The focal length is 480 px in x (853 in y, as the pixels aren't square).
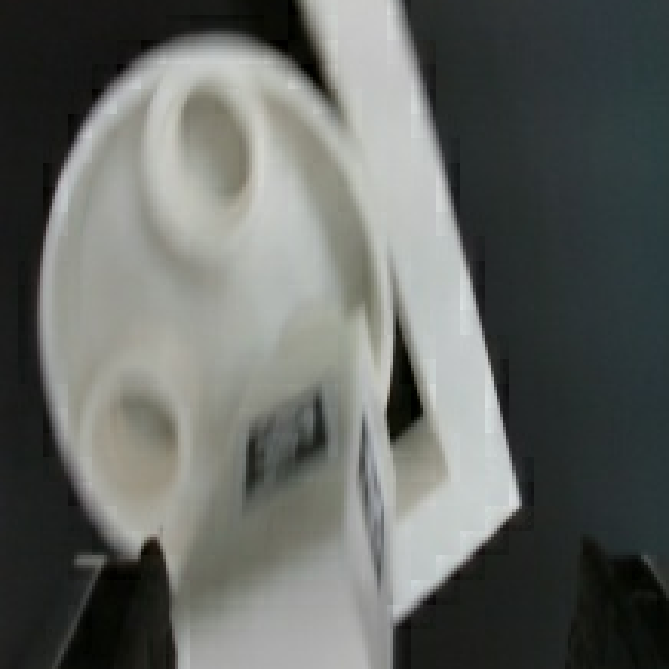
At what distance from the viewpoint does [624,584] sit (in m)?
0.074

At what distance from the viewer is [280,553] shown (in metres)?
0.092

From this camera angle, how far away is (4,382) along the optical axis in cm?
16.4

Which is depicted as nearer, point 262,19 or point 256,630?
point 256,630

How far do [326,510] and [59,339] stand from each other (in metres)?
0.090

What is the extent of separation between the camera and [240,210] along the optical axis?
0.511 feet

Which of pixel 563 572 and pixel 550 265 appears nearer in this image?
pixel 550 265

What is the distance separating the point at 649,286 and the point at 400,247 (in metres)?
0.115

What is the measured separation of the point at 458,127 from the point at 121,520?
0.133 metres

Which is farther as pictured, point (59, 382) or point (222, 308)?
point (222, 308)

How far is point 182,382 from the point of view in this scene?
164 mm

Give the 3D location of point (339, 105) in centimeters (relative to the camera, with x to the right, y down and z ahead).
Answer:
(0.1, -3.6, 13.5)

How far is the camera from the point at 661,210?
0.184 m

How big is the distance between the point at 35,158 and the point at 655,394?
0.235 metres

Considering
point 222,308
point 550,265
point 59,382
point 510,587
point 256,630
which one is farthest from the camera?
point 510,587

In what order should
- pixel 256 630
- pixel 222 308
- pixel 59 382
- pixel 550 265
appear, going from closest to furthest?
pixel 256 630
pixel 59 382
pixel 222 308
pixel 550 265

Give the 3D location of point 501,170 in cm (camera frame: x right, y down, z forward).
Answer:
(6.0, -3.3, 17.3)

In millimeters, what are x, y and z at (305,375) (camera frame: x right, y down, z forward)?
(-8, 7, 137)

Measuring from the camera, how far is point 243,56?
0.429 feet

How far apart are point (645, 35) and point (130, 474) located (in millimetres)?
198

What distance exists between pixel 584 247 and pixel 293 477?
134mm

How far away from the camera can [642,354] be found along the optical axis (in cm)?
19.5

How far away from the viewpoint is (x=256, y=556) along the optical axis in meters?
0.095
